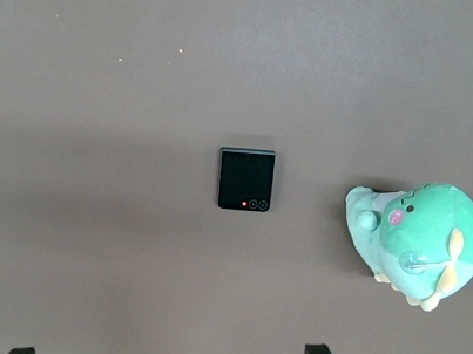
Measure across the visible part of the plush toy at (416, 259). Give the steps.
Real span ≈ 12.1 cm
Edges: (414, 190), (418, 304)
Span in pixels = √((418 − 414)² + (304 − 190)²) = 114 px
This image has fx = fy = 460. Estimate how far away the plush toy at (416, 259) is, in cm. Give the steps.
Depth = focal length × real span ÷ span in pixels = 460 × 12.1 ÷ 114 = 48.8 cm
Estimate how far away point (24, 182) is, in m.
0.642
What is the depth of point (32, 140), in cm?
62.7
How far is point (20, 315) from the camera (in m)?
0.692
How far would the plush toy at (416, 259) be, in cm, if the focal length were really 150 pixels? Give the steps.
Depth = focal length × real span ÷ span in pixels = 150 × 12.1 ÷ 114 = 15.9 cm
